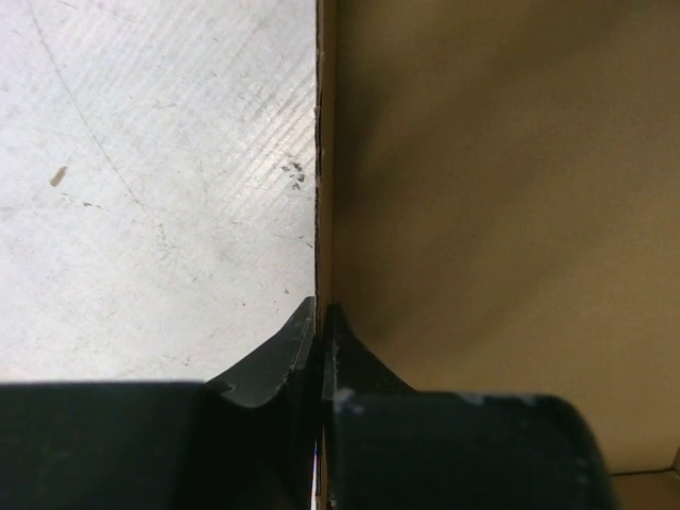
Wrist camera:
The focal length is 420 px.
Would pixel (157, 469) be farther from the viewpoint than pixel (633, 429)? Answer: Nope.
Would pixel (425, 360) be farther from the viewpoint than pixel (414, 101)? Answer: Yep.
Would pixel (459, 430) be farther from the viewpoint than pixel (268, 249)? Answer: Nope.
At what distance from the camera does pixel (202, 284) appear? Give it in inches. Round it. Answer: It's 8 in away.
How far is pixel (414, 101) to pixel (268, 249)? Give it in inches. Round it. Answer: Estimated: 4 in.
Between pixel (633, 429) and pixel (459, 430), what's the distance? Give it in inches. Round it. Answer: approx 9 in
